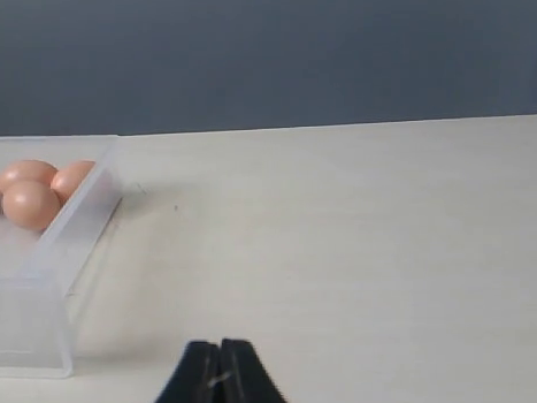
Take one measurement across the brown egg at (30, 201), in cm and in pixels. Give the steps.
Physical span ≈ 4.0 cm
Endpoints: (19, 226), (40, 183)
Span in pixels = √((40 - 19)² + (226 - 183)²) = 48 px
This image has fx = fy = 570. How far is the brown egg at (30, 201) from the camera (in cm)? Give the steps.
Depth = focal length · physical span / span in pixels = 570 · 4.0 / 48 = 47.5 cm
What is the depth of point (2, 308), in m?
0.342
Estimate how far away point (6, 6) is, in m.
0.903
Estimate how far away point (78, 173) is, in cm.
50.4
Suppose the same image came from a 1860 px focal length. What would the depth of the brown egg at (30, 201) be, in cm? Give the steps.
Depth = focal length · physical span / span in pixels = 1860 · 4.0 / 48 = 155.0 cm
